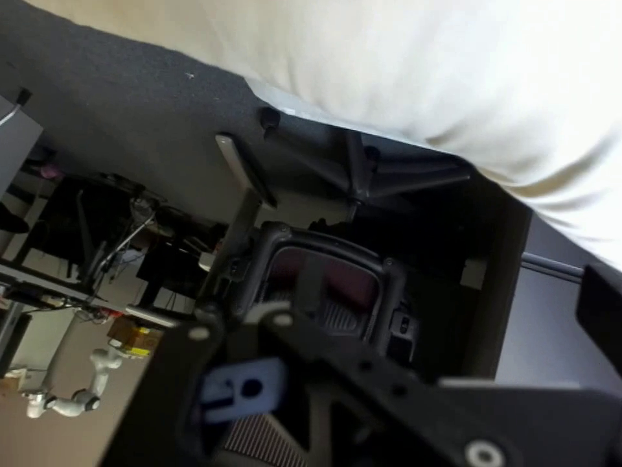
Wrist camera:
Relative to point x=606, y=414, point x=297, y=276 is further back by 47.6 in.
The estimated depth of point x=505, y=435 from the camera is 3.1 in.
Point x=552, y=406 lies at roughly 3.4 in from the camera.
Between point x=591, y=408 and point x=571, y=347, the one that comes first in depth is point x=591, y=408.
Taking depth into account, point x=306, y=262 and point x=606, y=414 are 47.9 in apart.
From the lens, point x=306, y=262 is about 51.1 in away.
